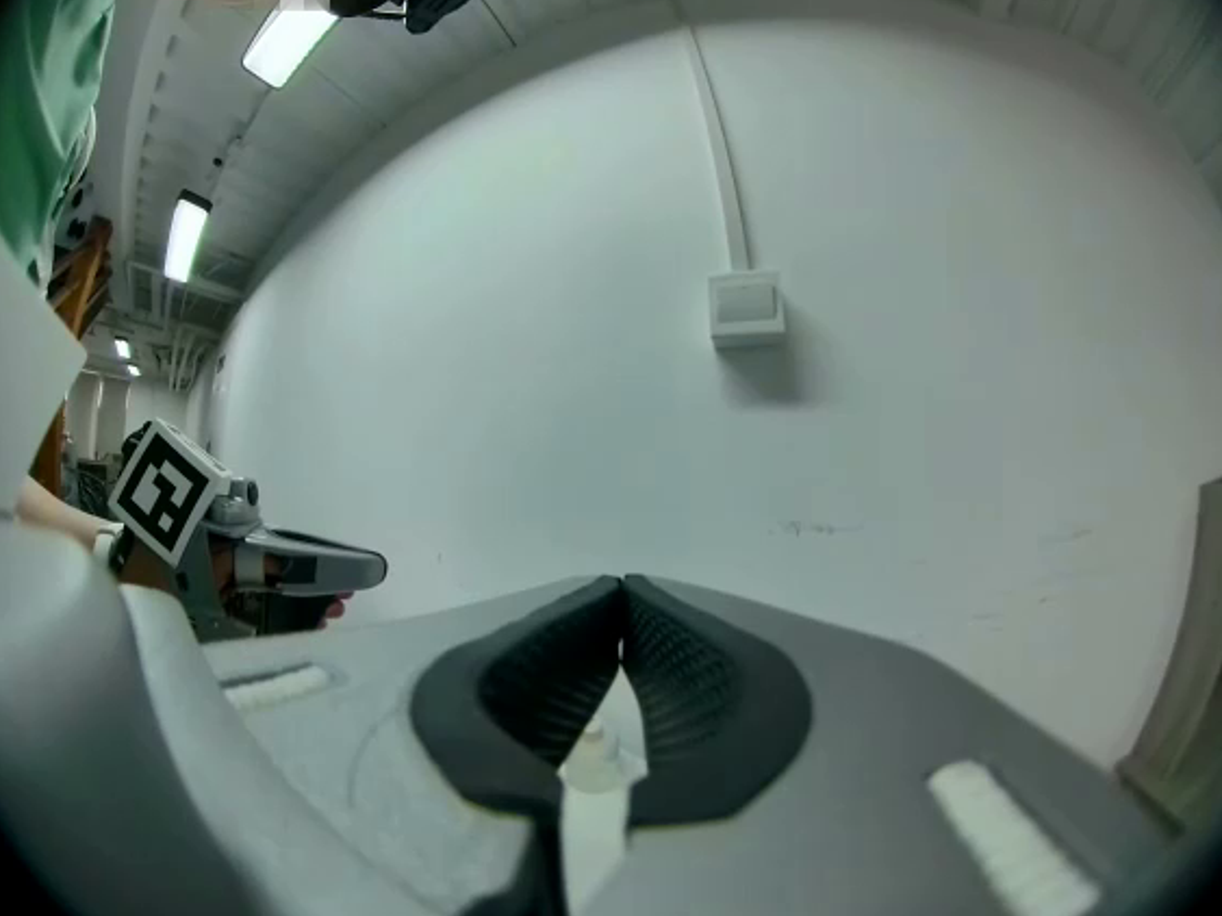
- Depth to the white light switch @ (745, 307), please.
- Roughly 36cm.
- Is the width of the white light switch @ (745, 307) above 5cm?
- Yes.
